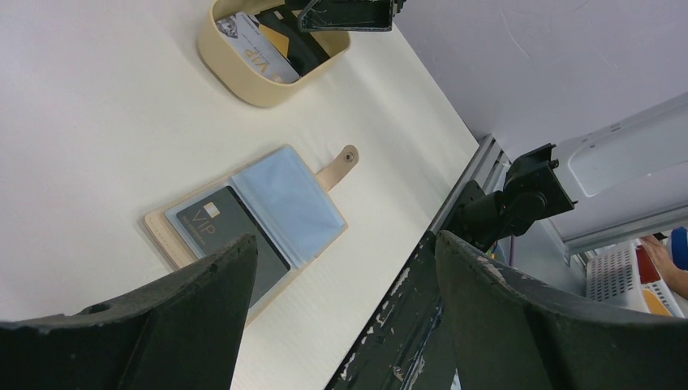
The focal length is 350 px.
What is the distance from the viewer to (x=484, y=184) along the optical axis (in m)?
0.614

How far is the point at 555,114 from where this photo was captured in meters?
0.659

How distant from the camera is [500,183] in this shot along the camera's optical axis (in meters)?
0.660

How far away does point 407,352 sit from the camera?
34.5 centimetres

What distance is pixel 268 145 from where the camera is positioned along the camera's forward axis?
33.7cm

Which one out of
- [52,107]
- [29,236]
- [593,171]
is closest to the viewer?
[29,236]

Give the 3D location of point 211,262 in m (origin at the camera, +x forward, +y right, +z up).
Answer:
(0.105, -0.042, -0.020)

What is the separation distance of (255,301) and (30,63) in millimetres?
221

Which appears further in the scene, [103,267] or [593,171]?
[593,171]

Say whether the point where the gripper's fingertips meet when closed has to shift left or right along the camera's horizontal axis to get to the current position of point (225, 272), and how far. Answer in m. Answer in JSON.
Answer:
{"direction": "left", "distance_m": 0.036}

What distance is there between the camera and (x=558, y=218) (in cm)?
74.9

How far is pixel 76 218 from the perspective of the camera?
21.5cm

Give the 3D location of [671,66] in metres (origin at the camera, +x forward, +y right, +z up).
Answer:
(0.546, 0.506, 0.204)

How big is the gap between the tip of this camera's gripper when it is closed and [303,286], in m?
0.166

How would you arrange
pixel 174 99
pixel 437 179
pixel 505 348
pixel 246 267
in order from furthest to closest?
pixel 437 179 → pixel 174 99 → pixel 246 267 → pixel 505 348

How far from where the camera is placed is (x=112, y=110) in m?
0.255

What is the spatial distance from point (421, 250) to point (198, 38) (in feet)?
1.082

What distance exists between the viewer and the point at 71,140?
23.0cm

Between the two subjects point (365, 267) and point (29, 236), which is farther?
point (365, 267)

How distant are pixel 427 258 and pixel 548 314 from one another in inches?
14.45

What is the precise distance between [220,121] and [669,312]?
84.0cm

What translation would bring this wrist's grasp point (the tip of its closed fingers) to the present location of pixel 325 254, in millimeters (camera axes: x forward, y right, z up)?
(181, -20, -36)

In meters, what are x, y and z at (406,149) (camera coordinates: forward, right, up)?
(0.495, 0.080, 0.066)

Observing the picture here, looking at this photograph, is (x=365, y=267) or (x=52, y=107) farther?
(x=365, y=267)

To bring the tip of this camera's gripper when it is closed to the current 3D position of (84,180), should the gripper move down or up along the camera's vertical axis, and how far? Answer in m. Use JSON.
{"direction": "up", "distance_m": 0.029}

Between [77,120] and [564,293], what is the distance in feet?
0.961

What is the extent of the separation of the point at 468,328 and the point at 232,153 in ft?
0.842
